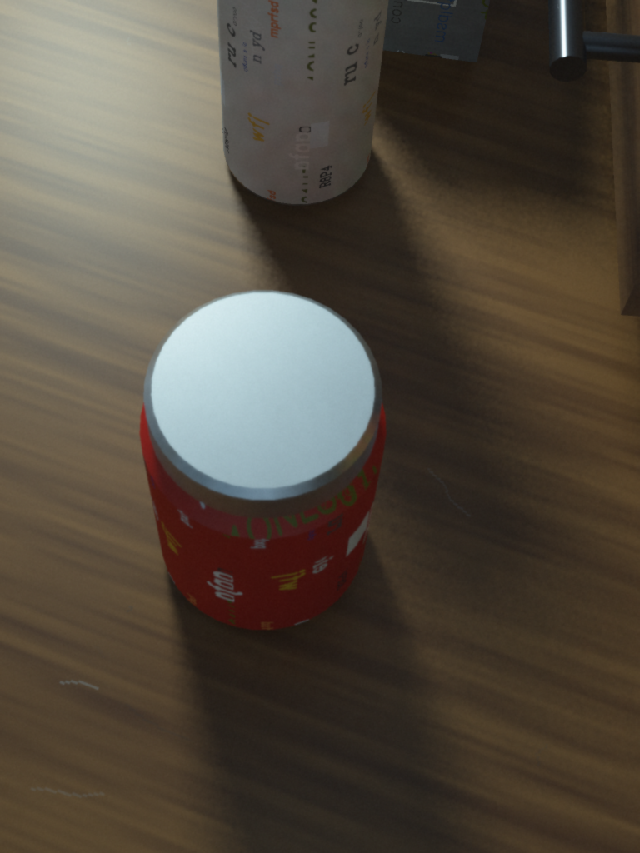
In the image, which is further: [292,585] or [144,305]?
[144,305]

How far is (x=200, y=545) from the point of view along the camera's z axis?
322mm

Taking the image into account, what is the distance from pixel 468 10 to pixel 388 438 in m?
0.166

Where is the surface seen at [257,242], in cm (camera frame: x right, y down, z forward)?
(-2.2, -6.4, 44.0)

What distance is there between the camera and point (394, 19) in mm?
466

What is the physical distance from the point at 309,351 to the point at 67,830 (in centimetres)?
15.2

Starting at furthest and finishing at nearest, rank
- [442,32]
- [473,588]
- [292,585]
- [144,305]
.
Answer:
[442,32] → [144,305] → [473,588] → [292,585]

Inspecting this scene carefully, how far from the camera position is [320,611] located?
37.1 cm

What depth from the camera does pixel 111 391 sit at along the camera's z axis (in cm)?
41.1

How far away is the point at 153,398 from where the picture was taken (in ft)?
0.985

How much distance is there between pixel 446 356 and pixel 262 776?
0.493 feet

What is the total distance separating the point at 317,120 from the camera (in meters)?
0.403

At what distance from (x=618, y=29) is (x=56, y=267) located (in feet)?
0.705

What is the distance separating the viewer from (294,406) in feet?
0.987

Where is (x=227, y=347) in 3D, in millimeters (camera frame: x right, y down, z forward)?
(-23, -19, 307)

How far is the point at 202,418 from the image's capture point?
29.8cm

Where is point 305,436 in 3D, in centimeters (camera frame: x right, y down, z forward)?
(-0.3, 0.2, 29.7)

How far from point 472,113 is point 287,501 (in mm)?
230

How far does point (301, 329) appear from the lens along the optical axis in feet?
1.019

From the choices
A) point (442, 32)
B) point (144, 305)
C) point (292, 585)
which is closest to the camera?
point (292, 585)

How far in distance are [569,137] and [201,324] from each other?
0.214 meters

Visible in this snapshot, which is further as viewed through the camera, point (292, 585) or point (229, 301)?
point (292, 585)
